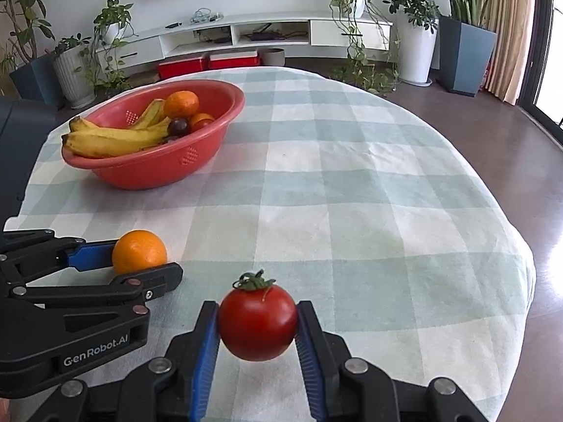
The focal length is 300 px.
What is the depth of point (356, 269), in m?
0.192
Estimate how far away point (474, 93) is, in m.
1.573
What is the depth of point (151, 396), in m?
0.064
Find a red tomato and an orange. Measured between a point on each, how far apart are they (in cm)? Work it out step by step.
Red tomato: pixel (258, 323), depth ≈ 10.2 cm
Orange: pixel (139, 252), depth ≈ 17.3 cm
Difference in the image plane ≈ 7.5 cm
Depth difference = 17.3 − 10.2 = 7.1 cm
Straight-line distance = √(difference in the image plane² + depth difference²) = √(7.5² + 7.1²) = 10.3 cm
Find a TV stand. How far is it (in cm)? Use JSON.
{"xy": [245, 34], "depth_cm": 179.3}
